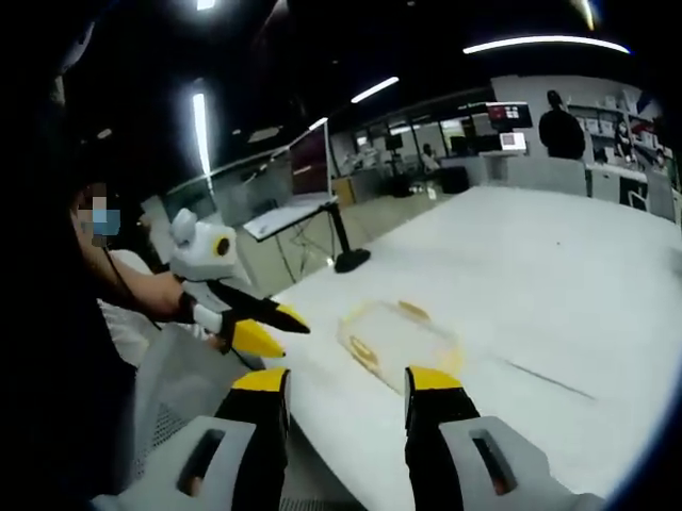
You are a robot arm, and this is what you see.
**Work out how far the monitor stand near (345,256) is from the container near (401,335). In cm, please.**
28.8

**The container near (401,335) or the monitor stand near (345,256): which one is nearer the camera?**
container

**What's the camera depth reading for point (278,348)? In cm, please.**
18.3

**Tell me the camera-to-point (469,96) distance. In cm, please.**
315.0

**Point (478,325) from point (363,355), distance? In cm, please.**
16.7

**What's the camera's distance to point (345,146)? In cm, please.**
512.3

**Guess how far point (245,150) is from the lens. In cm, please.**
466.4

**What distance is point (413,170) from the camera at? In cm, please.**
481.9

